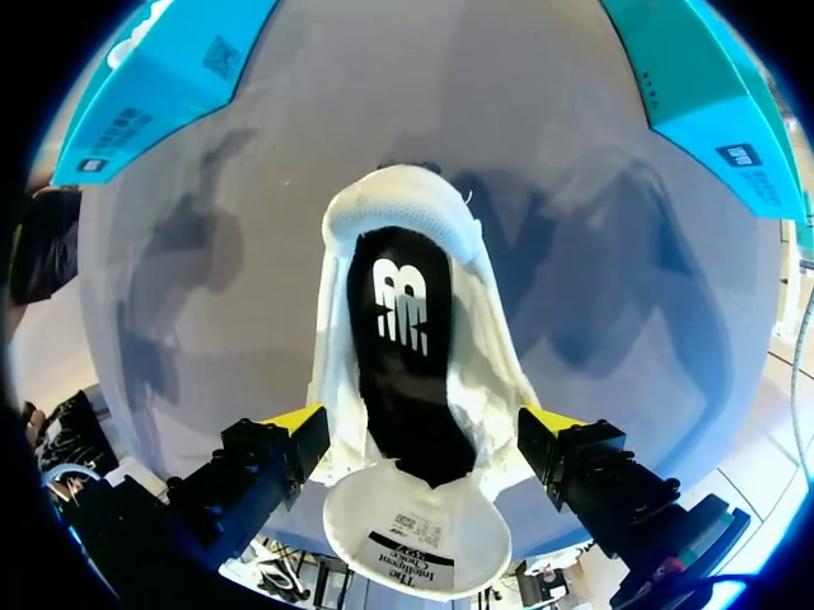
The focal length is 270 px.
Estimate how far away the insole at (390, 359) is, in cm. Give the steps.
True size ≈ 5.7 cm
Edge pixels: (358, 364), (449, 352)
Apparent size = √((449 - 358)² + (364 - 352)²) = 92 px
Distance = focal length × true size / apparent size = 270 × 5.7 / 92 = 16.7 cm
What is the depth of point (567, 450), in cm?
6.8
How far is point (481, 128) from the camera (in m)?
0.16
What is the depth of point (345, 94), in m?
0.15
